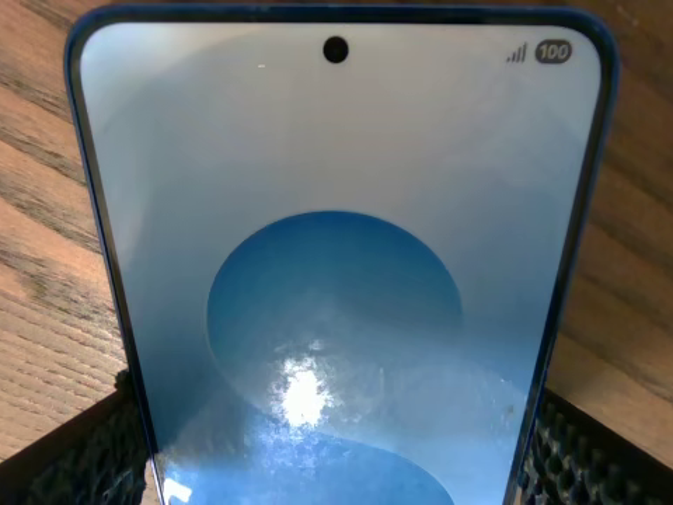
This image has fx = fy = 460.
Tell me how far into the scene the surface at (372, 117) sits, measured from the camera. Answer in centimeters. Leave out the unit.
6.3
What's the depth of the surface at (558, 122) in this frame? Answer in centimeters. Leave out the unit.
6.2
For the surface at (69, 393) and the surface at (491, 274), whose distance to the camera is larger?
surface at (69, 393)
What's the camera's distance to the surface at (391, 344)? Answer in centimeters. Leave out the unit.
7.7
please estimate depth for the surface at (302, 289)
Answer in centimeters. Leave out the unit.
7.3
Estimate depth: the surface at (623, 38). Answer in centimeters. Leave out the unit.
6.8
